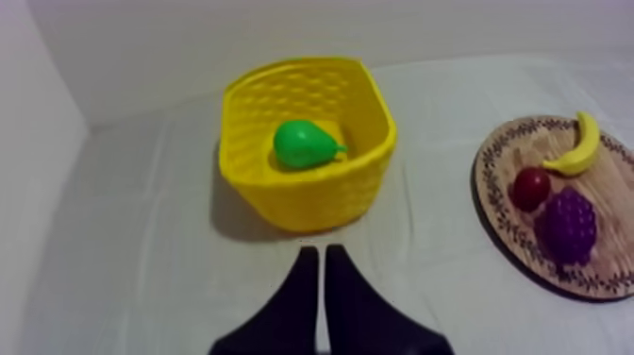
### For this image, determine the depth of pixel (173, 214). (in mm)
487 mm

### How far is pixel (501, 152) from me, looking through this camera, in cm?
48.1 cm

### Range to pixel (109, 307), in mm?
387 mm

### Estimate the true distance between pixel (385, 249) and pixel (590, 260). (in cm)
26.5 cm

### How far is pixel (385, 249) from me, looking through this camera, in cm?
41.6 cm

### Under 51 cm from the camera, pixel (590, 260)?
yes

